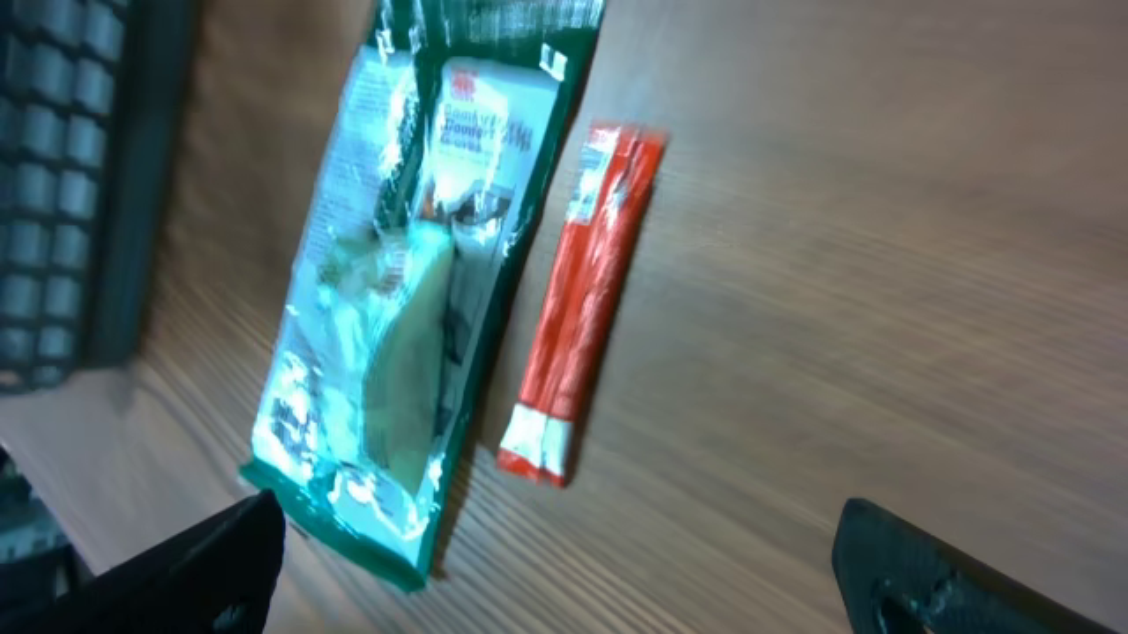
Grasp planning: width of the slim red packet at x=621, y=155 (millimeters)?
30 millimeters
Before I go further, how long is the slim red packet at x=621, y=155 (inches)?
6.0 inches
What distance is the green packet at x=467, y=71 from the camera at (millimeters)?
269 millimeters
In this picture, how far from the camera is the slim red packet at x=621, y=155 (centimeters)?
23.5 centimeters
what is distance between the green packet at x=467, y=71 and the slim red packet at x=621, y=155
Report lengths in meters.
0.092 meters
